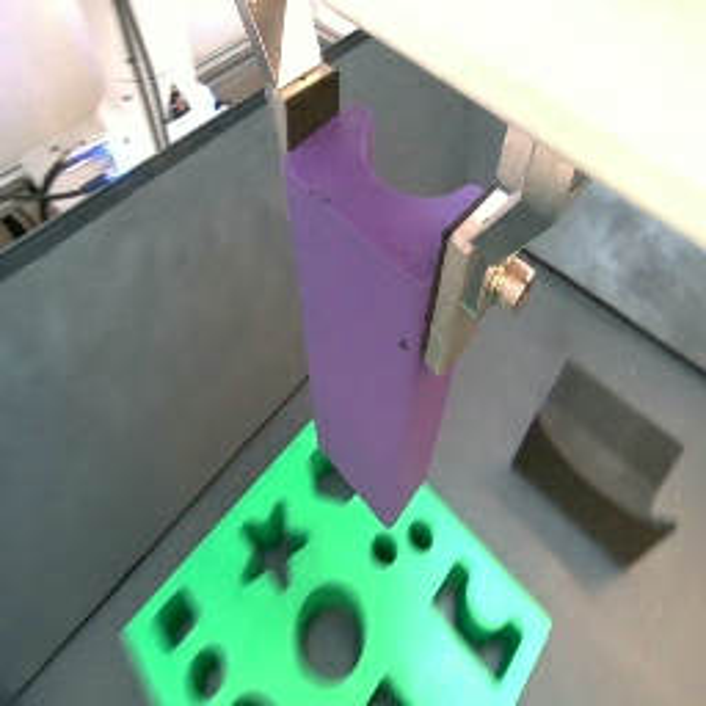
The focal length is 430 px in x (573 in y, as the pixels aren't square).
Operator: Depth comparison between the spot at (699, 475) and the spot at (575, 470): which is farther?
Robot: The spot at (699, 475).
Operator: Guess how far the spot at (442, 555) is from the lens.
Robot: ~0.346 metres.
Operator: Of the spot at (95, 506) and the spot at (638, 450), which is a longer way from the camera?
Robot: The spot at (638, 450).
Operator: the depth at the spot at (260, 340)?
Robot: ~0.449 metres.
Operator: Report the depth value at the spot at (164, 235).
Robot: ~0.396 metres.
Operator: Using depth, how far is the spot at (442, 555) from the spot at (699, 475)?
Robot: ~0.294 metres.
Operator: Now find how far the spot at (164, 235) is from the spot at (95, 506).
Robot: ~0.188 metres.
